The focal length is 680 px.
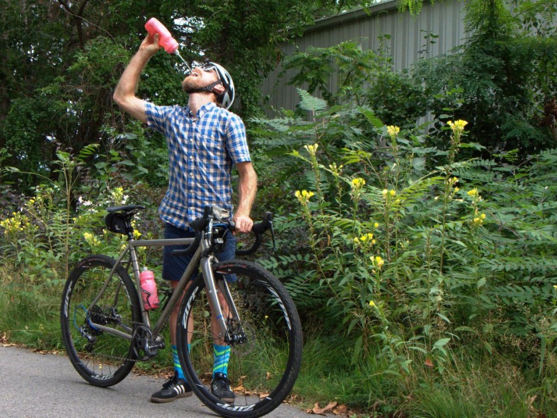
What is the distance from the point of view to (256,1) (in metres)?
13.3

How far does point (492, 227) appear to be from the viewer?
509 centimetres

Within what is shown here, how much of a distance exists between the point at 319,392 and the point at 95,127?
38.8 ft

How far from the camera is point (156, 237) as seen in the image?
21.4ft

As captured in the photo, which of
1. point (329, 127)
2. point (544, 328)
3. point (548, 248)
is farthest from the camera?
point (329, 127)

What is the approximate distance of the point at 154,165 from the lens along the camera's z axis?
951cm

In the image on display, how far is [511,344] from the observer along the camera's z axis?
166 inches

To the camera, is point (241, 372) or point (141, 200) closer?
point (241, 372)

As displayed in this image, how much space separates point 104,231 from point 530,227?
13.0 feet

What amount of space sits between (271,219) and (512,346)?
1737 mm

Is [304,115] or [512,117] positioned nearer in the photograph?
[304,115]

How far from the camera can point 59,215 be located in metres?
6.97

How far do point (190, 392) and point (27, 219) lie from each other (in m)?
3.79

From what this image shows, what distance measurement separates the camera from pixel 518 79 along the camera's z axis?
8.62 metres

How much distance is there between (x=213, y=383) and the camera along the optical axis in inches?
159

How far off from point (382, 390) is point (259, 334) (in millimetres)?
970

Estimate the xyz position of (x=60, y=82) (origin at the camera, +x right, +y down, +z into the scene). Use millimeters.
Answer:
(-4590, -2670, 14399)

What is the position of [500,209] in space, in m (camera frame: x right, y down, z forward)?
(1.60, 0.00, 4.93)

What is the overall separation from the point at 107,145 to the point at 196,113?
779cm

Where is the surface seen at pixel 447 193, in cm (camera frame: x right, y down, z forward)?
(110, -10, 444)

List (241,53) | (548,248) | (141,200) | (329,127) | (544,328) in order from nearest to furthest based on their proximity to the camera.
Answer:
(544,328) < (548,248) < (329,127) < (141,200) < (241,53)

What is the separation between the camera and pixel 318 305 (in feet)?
17.5

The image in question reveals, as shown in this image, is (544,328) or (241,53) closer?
(544,328)
